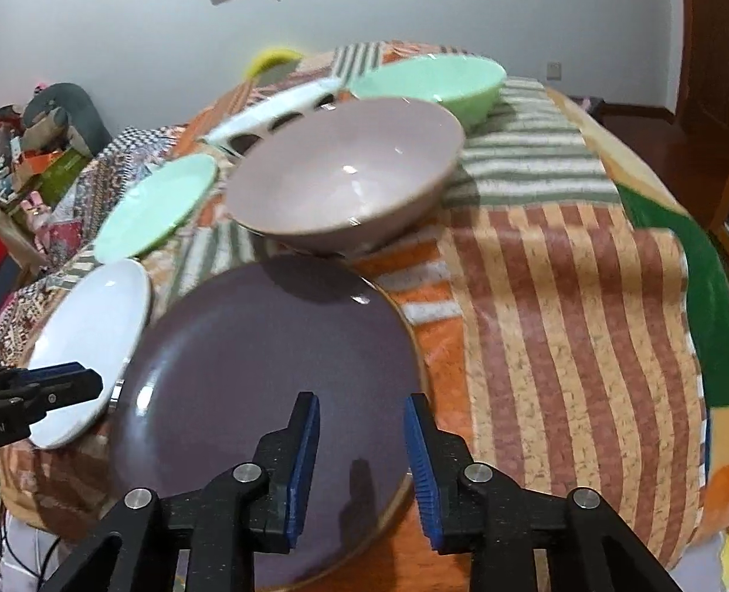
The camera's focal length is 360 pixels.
Measure how far the spot at pixel (551, 56) and the spot at pixel (531, 351) are from each other. I need it in centimetres. Reply in plain English.
=> They're about 178 centimeters apart.
So how far away from us is the spot at pixel (383, 146) in this picture, in centimetres? Reply in plain English.
=> I'd say 25 centimeters.
what is distance of the spot at pixel (551, 56) to the camera
I need it in centimetres. Reply in plain English.
=> Looks like 126 centimeters.
In this image, is the spot at pixel (407, 9) over 80 centimeters away from the camera? True or false?
=> True
What's the front-to-back distance from the spot at pixel (531, 351) to the spot at pixel (475, 51), relative to the camera, in centimetres? Reply in plain English.
=> By about 111 centimeters.
depth from camera for the spot at pixel (107, 322)
I need it in centimetres. Reply in plain English.
=> Depth: 26 centimeters.
Estimate depth: the spot at pixel (396, 145). I need it in centimetres. Reply in plain English.
=> About 24 centimeters from the camera.
